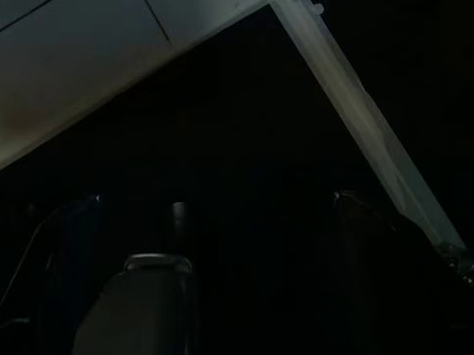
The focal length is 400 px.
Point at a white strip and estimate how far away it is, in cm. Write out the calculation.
Pixel: (377, 140)
Endpoints: (350, 133), (381, 113)
Size in the image = sqrt((381 - 350)^2 + (133 - 113)^2) = 37 px
Actual size: about 6.0 cm
Depth = focal length * actual size / size in the image = 400 * 6.0 / 37 = 64.9 cm
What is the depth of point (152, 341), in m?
0.24
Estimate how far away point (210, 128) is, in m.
0.68
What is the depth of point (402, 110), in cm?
66.0
